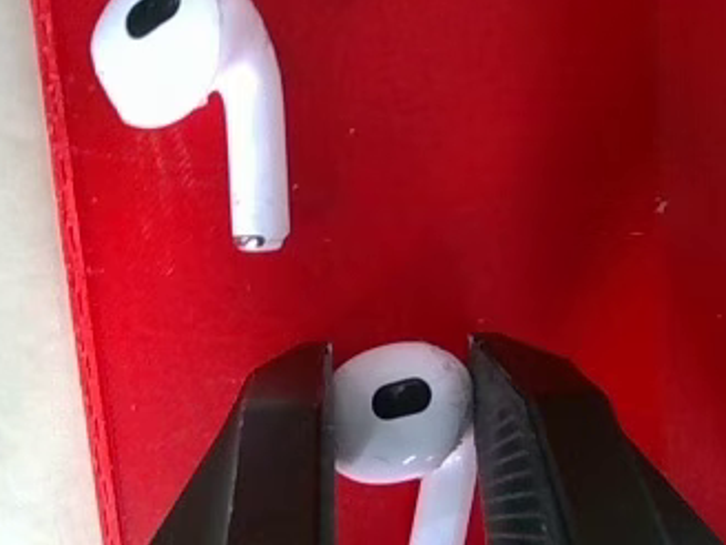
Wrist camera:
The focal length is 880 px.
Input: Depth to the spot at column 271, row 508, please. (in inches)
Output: 2.6 in
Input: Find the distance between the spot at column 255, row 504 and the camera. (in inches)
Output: 2.6 in
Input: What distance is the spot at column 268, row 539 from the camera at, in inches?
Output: 2.5 in
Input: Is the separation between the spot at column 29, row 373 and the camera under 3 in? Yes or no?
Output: No
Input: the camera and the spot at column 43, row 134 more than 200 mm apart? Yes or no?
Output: No
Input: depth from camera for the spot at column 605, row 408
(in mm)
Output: 75 mm
